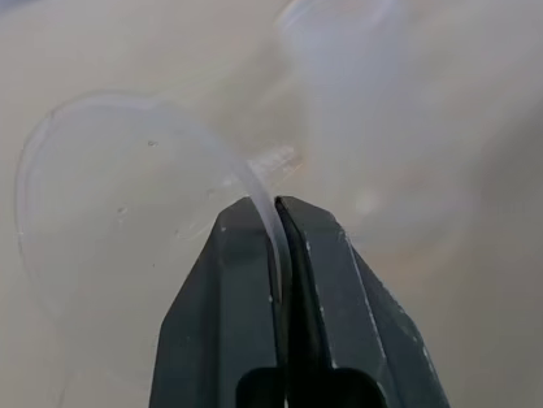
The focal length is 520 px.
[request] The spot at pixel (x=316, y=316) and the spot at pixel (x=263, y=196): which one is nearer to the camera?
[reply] The spot at pixel (x=316, y=316), it seems.
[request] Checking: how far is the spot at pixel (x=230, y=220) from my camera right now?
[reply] About 8.0cm from the camera.
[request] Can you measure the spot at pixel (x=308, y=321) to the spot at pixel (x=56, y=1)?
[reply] Straight line: 84.0cm.
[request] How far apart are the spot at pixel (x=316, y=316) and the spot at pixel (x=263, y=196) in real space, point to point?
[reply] roughly 3.0cm
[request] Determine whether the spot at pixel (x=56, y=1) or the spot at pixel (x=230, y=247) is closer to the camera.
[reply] It looks like the spot at pixel (x=230, y=247) is nearer.
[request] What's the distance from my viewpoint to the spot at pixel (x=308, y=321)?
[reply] Its depth is about 6.6cm.
